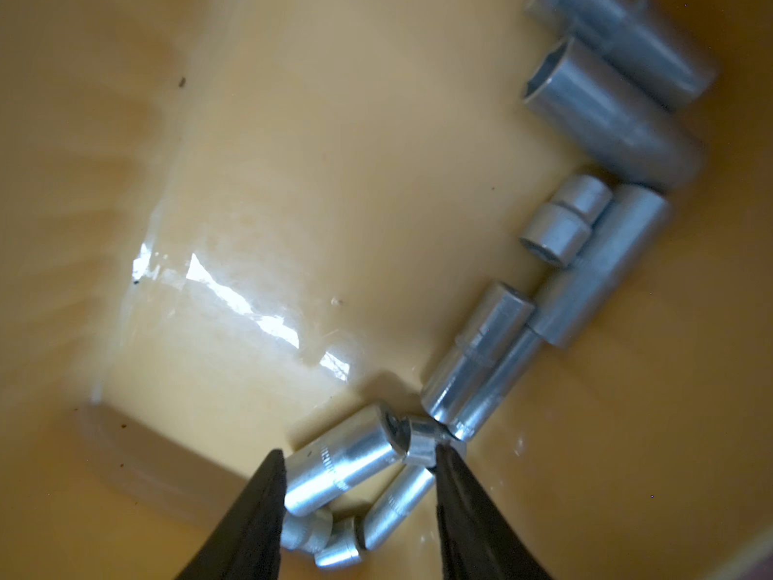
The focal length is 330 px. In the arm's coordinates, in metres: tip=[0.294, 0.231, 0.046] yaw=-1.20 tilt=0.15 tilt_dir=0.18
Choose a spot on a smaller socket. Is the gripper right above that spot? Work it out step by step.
Smaller socket: at (420, 444)
Going straight down, the gripper lands at: (367, 414)
Offset right in the picture ≈ 0.019 m
Offset up in the picture ≈ -0.009 m
Picture right, in the arm's axes = (cos(yaw), sin(yaw)) = (cos(-1.20), sin(-1.20)) = (0.362, -0.932)
Picture up, in the arm's axes = (-sin(yaw), cos(yaw)) = (0.932, 0.362)
Move = offset right × picture right + offset up × picture up = 0.019 × (0.362, -0.932) + (-0.009) × (0.932, 0.362) = (-0.002, -0.021) m
Target = tip + move = (0.294, 0.231) + (-0.002, -0.021) = (0.292, 0.210) m
Distance to move = √((-0.002)² + (-0.021)²) = 0.021 m
Lined up (within 0.02 m)? 0.021 ≥ 0.02, so no
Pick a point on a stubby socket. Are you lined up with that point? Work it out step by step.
Stubby socket: at (342, 471)
Going straight down, the gripper lands at: (367, 414)
Offset right in the picture ≈ -0.009 m
Offset up in the picture ≈ -0.018 m
Picture right, in the arm's axes = (cos(yaw), sin(yaw)) = (cos(-1.20), sin(-1.20)) = (0.362, -0.932)
Picture up, in the arm's axes = (-sin(yaw), cos(yaw)) = (0.932, 0.362)
Move = offset right × picture right + offset up × picture up = -0.009 × (0.362, -0.932) + (-0.018) × (0.932, 0.362) = (-0.020, 0.002) m
Target = tip + move = (0.294, 0.231) + (-0.020, 0.002) = (0.274, 0.233) m
Distance to move = √((-0.020)² + 0.002²) = 0.02010 m
Lined up (within 0.02 m)? 0.02010 ≥ 0.02, so no
